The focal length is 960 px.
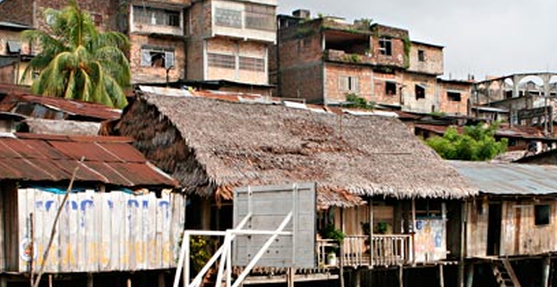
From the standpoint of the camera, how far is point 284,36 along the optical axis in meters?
54.2

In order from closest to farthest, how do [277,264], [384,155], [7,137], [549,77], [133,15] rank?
[277,264] → [7,137] → [384,155] → [133,15] → [549,77]

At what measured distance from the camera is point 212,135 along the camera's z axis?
22991 mm

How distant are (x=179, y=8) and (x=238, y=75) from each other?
4.61m

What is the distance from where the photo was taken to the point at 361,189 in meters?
23.3

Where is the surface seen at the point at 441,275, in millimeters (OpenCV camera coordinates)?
(4226, 3416, 24723)

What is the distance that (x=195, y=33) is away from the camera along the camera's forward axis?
165 feet

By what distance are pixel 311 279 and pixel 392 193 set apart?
3135mm

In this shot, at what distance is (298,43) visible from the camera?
174ft

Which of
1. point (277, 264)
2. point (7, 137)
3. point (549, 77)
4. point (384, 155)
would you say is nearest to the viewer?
point (277, 264)

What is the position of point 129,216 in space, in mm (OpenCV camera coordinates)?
(-3182, 1562, 20827)

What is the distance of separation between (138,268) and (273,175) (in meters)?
3.91

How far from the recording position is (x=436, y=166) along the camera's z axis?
25978 mm

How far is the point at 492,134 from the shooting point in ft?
138

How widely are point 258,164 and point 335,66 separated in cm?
2904

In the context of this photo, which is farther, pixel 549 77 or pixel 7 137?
pixel 549 77

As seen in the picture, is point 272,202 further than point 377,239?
No

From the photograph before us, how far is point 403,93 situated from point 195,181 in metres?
34.2

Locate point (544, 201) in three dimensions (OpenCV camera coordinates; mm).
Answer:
(7691, 1676, 27496)

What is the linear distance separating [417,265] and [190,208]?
238 inches

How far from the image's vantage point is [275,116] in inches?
1008

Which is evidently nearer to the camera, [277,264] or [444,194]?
[277,264]

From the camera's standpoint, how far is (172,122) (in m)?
22.9
